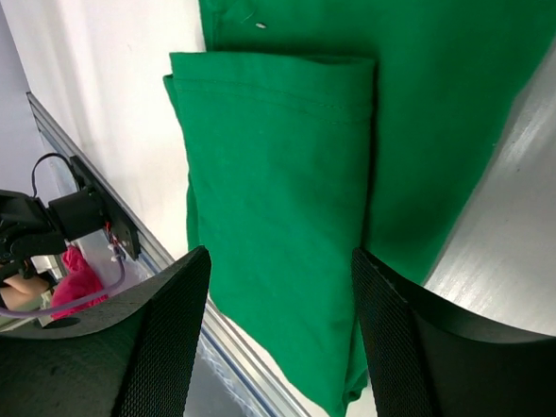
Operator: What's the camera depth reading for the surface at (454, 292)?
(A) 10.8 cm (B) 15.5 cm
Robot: (B)
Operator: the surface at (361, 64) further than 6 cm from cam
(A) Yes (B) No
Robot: (A)
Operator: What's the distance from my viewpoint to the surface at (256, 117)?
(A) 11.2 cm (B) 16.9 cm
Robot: (B)
